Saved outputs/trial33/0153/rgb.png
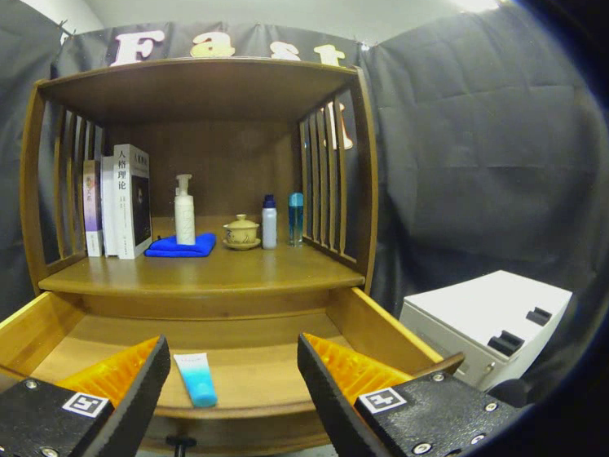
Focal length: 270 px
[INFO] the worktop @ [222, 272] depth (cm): 42
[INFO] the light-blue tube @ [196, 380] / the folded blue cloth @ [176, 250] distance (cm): 33
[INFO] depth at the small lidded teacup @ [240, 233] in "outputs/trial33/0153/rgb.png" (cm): 57
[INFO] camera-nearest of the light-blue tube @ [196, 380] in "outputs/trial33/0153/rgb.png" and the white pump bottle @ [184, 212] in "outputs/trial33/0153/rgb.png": light-blue tube
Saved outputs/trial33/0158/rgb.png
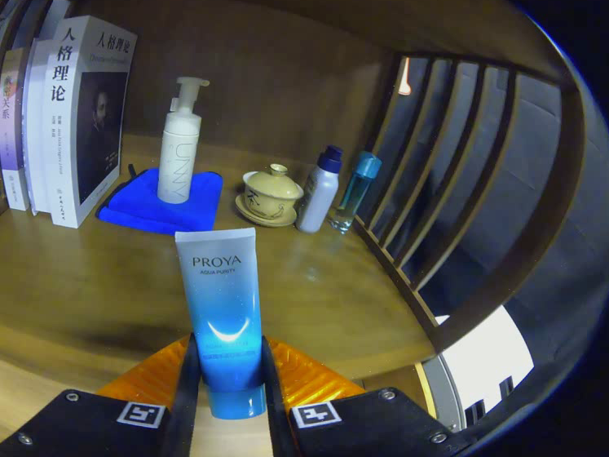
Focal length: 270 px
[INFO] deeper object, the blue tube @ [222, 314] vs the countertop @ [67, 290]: countertop
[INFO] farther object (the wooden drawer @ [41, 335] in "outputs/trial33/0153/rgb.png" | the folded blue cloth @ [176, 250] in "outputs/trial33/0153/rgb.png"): folded blue cloth
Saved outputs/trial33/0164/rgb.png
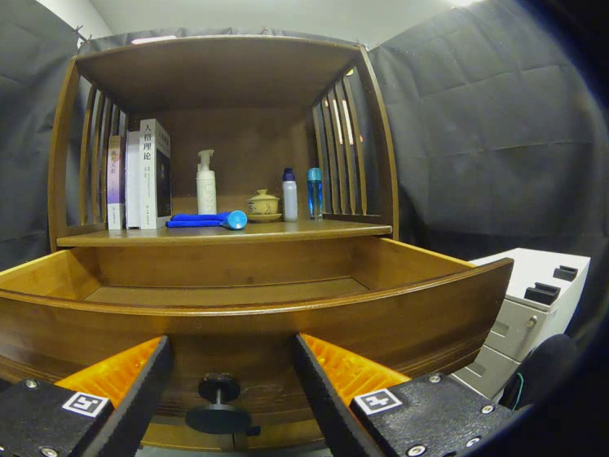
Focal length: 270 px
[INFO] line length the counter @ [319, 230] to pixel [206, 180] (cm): 32
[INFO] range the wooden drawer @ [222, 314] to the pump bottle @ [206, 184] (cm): 48
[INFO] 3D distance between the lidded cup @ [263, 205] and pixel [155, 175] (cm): 24
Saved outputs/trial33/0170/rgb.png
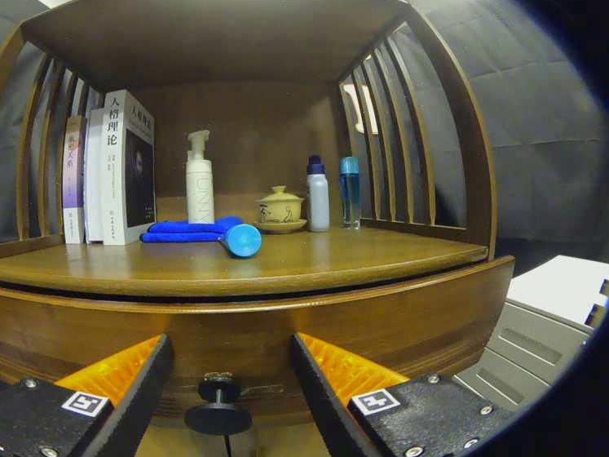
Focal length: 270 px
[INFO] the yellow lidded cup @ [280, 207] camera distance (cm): 40
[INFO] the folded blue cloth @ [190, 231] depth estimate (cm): 34
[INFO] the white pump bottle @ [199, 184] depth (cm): 38
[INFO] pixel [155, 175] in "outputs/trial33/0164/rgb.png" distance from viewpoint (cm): 47
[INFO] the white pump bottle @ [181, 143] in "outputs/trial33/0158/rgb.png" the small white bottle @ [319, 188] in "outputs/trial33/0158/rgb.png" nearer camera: white pump bottle
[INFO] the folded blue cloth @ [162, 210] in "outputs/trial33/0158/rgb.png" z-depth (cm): 27
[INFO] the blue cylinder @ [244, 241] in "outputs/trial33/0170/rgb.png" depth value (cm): 23
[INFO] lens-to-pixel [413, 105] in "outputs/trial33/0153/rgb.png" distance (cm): 109
